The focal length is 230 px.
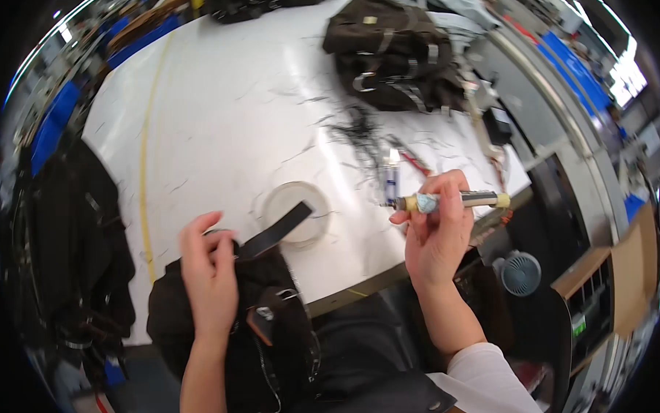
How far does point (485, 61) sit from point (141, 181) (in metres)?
1.07

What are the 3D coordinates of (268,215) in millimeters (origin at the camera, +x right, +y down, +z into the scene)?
(-82, 13, 292)

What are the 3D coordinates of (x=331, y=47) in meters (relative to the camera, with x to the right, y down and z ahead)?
(0.001, -0.291, 0.339)

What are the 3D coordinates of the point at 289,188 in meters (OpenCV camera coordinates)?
(-0.055, -0.024, 0.300)

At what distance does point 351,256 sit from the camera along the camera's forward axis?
31.8cm

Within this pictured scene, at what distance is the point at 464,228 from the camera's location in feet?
0.57

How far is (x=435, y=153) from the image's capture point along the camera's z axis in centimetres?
37.2

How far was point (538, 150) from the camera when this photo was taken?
425 mm

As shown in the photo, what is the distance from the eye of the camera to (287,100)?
1.292 feet

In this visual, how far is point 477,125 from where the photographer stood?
1.251 feet

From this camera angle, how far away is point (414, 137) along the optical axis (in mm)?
378

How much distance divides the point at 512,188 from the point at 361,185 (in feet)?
1.04

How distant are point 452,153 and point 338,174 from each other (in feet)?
0.74

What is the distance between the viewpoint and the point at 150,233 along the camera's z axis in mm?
311

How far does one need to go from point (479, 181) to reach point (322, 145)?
30.1 centimetres

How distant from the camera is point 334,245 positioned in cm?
32.1
